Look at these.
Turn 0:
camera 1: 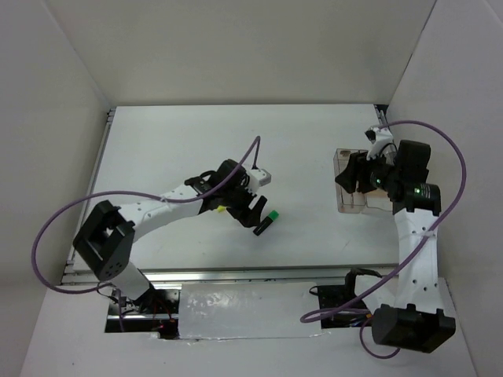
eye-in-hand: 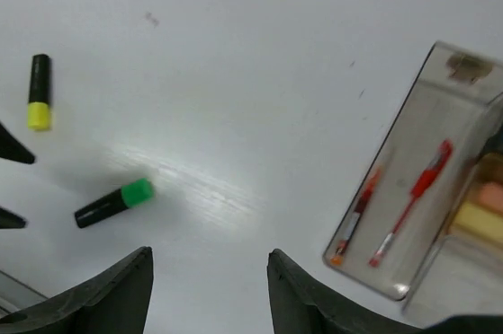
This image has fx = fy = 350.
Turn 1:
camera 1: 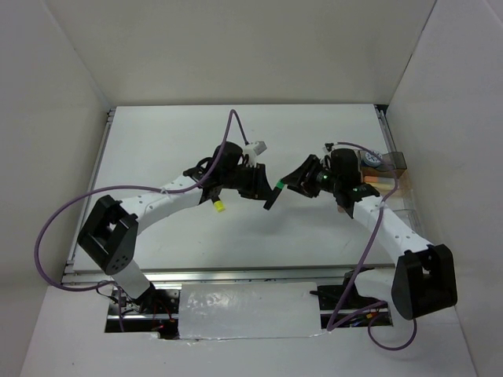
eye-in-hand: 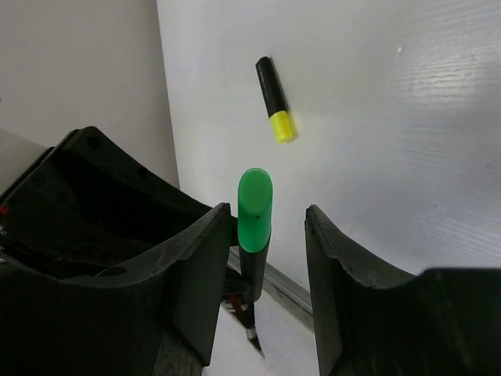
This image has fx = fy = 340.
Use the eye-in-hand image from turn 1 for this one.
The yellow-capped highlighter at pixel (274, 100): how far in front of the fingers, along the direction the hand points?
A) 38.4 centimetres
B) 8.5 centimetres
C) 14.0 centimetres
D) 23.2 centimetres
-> D
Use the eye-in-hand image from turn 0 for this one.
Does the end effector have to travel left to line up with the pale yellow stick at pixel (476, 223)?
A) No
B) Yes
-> A
